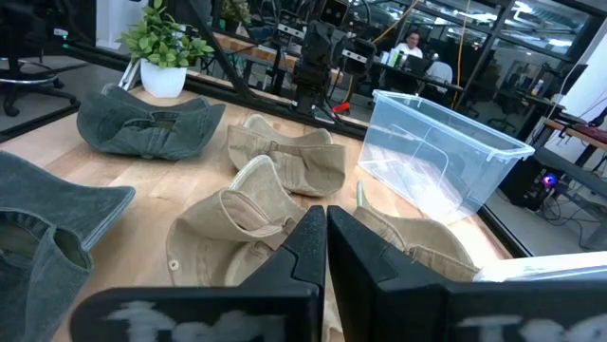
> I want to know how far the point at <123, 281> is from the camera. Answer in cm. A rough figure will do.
26 cm
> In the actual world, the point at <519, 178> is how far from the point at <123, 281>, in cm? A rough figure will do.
405 cm
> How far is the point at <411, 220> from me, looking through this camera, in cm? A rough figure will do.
46 cm
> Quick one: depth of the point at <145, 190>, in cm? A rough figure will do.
37 cm
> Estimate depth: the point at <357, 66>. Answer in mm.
576 mm
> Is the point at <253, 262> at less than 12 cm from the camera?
Nope
